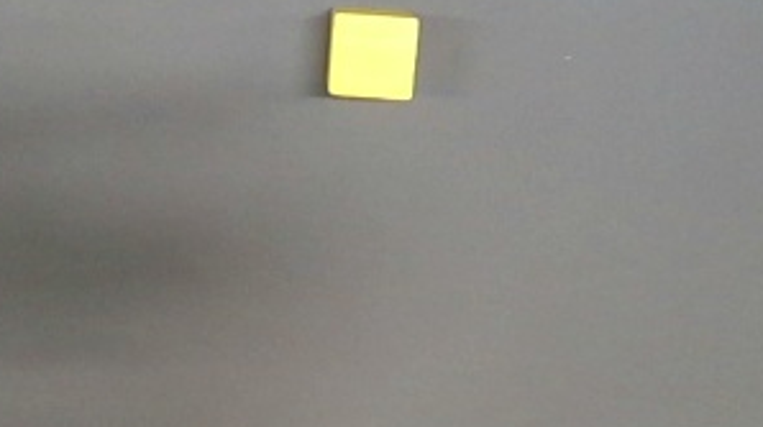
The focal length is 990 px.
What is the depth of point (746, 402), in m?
0.669
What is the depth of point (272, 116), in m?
0.636
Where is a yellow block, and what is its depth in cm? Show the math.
Pixel: (372, 42)
Edge pixels: (371, 97), (376, 10)
Size in the image = √((376 − 371)² + (97 − 10)²) = 87 px
True size ≈ 5.1 cm
Distance = focal length × true size ÷ size in the image = 990 × 5.1 ÷ 87 = 58.0 cm
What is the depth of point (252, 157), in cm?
64.1
